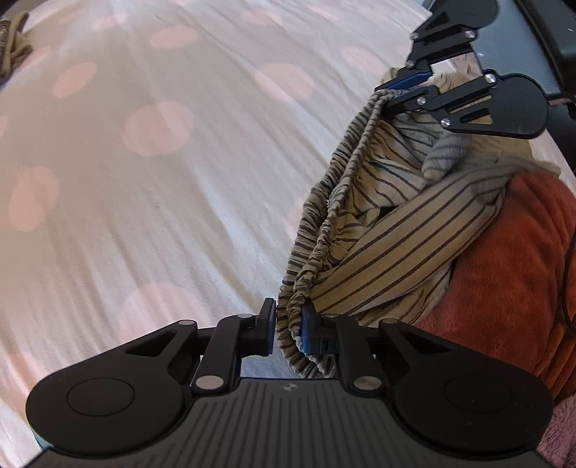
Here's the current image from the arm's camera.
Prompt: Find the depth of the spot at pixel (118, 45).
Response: I'd estimate 22.4 cm.

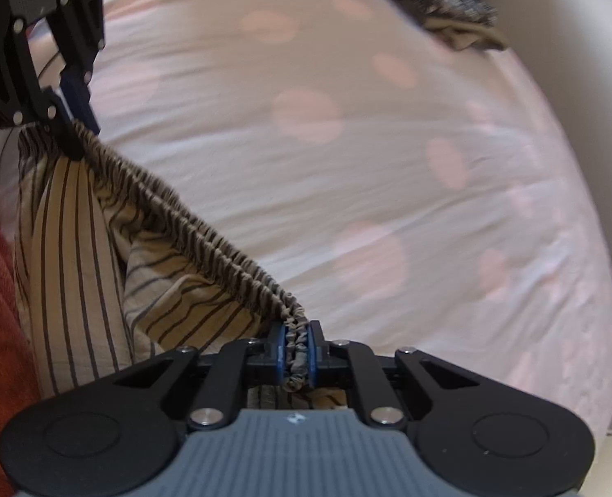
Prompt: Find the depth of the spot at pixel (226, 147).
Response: I'd estimate 23.2 cm.

